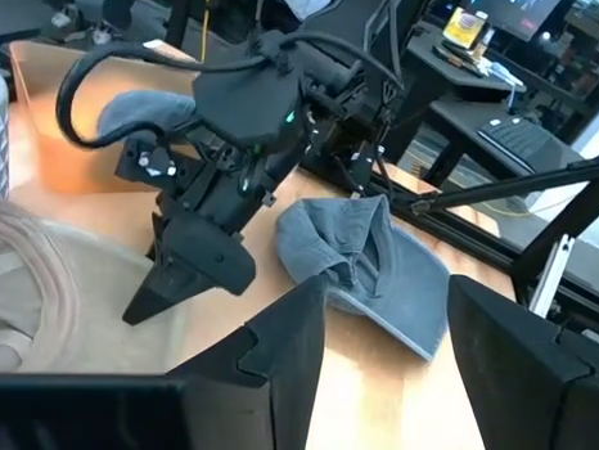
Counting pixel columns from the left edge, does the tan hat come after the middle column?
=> no
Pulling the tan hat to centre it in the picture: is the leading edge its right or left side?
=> right
